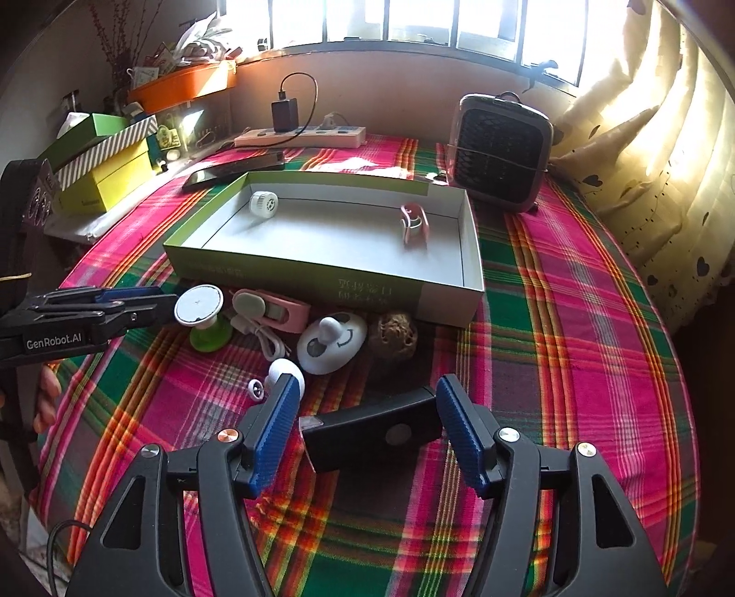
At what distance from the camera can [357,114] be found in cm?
51.8

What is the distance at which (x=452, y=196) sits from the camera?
0.26m

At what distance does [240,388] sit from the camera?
151 millimetres

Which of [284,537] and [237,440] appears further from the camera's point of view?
[284,537]

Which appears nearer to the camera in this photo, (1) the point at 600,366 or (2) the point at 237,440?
(2) the point at 237,440

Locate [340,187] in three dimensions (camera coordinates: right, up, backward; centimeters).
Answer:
(-2.5, 12.5, -27.5)

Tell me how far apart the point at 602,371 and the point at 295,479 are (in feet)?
0.74

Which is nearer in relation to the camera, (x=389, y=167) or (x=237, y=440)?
(x=237, y=440)

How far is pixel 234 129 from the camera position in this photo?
582 mm

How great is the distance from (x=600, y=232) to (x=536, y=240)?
17.8cm

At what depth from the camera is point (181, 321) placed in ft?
0.47

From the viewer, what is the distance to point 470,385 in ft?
0.51

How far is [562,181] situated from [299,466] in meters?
0.64

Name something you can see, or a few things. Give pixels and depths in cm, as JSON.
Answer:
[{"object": "white disc", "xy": [198, 306], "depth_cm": 15.2}, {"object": "black case", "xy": [372, 434], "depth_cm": 11.7}, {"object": "pink clip", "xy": [414, 225], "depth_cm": 24.5}, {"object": "plaid tabletop", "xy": [574, 322], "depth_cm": 18.9}, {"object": "white cap", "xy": [263, 203], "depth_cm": 25.1}]

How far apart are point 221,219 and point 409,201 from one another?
194mm

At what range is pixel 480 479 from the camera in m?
0.06

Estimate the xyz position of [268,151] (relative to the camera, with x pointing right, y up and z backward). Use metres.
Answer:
(-0.179, 0.291, -0.445)

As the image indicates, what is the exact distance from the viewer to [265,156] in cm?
38.5
